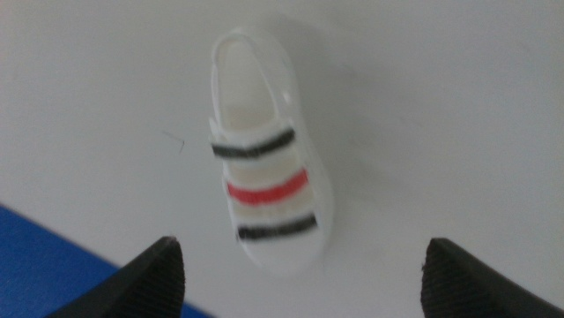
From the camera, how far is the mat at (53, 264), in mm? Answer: It's about 251 mm away.
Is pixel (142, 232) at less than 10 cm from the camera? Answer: No.
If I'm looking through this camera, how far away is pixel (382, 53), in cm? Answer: Looks like 21.5 cm.
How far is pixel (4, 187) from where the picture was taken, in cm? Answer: About 24.7 cm.
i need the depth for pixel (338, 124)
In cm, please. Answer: It's about 22.0 cm away.
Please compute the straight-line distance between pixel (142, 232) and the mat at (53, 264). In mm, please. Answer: approx 64 mm
